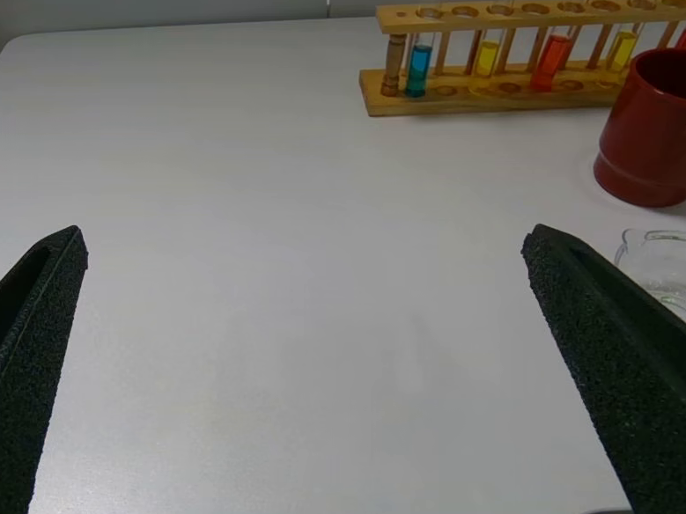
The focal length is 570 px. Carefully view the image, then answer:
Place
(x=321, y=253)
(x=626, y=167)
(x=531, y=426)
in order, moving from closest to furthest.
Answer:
1. (x=531, y=426)
2. (x=321, y=253)
3. (x=626, y=167)

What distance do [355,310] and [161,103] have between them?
0.974 ft

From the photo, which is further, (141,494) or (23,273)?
(141,494)

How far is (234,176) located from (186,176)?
39mm

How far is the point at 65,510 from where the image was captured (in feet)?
0.86

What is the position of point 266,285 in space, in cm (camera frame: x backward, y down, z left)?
(-37.2, 1.9, 5.1)

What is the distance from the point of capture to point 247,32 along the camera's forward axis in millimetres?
626

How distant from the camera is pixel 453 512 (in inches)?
11.12

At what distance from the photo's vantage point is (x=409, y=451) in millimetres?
302

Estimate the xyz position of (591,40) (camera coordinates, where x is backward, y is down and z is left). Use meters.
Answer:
(-0.629, -0.225, -0.254)

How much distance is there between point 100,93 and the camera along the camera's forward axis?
0.53m

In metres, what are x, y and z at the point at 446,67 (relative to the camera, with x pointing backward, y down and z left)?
(-0.557, -0.180, -0.096)

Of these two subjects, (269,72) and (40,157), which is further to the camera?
(269,72)

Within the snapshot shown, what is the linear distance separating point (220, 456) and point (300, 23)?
512 millimetres

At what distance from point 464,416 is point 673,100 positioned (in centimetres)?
24.8

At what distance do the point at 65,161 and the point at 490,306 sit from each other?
35.3cm

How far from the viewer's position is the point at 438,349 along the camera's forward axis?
1.143 ft

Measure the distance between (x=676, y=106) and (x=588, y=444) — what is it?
0.23 metres

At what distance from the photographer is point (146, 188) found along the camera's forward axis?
43.5 centimetres

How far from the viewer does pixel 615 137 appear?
17.50 inches

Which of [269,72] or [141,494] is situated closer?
[141,494]

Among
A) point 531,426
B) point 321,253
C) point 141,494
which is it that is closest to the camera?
point 141,494

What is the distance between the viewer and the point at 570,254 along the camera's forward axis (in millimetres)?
120
